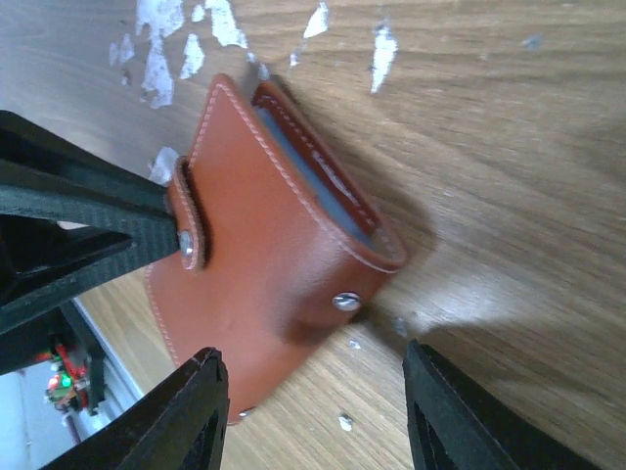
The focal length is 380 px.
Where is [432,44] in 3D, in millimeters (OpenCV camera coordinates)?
(25, -41, 82)

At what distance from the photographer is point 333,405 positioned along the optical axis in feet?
0.397

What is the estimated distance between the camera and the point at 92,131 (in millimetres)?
234

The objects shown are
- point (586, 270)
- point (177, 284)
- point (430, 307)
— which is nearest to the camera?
point (586, 270)

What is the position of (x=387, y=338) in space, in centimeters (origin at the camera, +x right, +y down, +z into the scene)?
(2.0, 2.7, 10.2)

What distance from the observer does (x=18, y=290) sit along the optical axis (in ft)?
0.441

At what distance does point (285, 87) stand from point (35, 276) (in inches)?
4.57

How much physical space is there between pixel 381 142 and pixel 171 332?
11.9 cm

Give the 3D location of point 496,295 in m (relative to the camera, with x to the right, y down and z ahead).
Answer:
(0.039, 0.012, 0.081)

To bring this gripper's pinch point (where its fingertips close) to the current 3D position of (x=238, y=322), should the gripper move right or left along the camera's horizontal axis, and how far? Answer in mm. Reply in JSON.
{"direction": "left", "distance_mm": 25}

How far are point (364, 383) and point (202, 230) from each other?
0.070m

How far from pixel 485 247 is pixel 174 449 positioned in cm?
7.1

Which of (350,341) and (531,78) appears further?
(350,341)

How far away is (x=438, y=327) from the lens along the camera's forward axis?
91mm

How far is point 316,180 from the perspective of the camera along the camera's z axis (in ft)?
0.338

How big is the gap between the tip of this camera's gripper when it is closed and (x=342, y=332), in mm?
20

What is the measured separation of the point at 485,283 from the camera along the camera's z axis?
0.269ft

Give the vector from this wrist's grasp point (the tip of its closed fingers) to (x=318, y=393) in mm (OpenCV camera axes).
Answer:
(1, 18, 29)

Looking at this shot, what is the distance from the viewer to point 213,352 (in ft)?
0.293

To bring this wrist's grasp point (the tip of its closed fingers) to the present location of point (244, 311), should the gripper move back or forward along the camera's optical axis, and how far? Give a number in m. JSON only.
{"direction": "forward", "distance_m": 0.022}

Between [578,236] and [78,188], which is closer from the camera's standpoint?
[578,236]

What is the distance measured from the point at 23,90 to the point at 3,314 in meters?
0.305

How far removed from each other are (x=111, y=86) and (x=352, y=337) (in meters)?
0.188

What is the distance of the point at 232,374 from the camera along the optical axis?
0.129 metres

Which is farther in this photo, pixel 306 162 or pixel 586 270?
pixel 306 162

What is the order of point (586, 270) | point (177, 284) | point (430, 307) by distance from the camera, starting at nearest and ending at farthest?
point (586, 270) < point (430, 307) < point (177, 284)

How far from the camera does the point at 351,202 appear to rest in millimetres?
97
